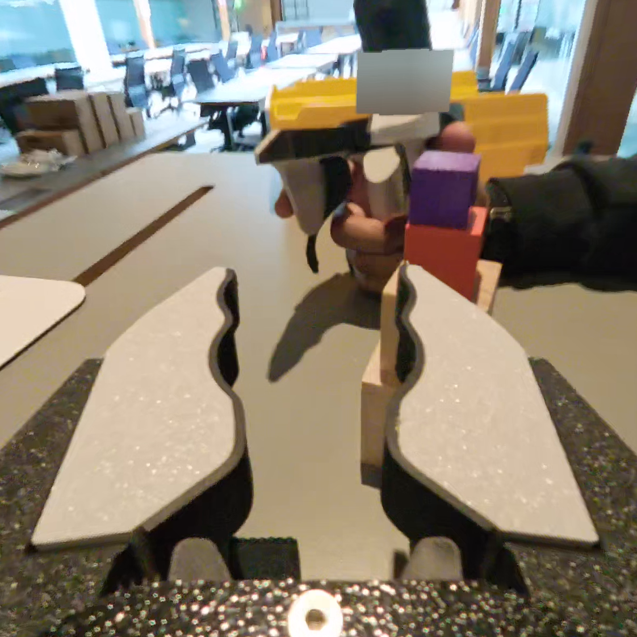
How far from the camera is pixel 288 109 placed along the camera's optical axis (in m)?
0.60

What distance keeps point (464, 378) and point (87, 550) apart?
2.68 inches

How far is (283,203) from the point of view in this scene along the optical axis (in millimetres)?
291

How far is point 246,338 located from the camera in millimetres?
302

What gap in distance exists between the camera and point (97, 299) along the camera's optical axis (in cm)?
35.4

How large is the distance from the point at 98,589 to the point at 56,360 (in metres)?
0.28

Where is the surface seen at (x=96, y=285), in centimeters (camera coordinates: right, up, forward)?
(-18.2, 2.7, 37.3)

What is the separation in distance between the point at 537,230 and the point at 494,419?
294mm

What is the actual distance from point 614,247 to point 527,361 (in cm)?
29.7

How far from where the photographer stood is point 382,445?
0.669 feet

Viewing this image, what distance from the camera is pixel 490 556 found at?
64mm

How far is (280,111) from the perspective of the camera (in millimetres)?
601

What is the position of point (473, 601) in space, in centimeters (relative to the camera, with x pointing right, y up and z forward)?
(1.8, -3.2, 5.2)

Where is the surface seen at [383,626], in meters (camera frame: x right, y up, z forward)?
(0.007, -0.033, 0.050)

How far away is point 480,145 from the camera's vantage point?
1.554 feet

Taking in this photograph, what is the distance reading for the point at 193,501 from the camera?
0.07m
